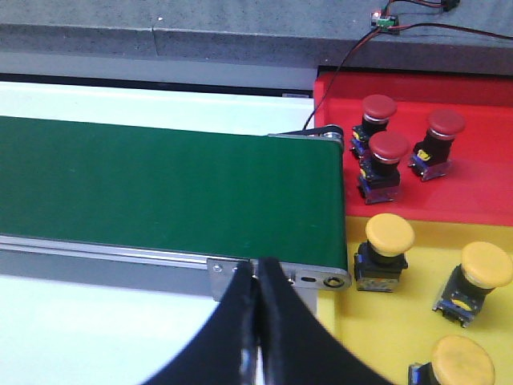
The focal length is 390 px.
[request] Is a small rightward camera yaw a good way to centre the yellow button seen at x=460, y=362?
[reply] yes
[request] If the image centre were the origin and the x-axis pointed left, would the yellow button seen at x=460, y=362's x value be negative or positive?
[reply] negative
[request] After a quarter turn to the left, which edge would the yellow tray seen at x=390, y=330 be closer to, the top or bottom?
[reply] top
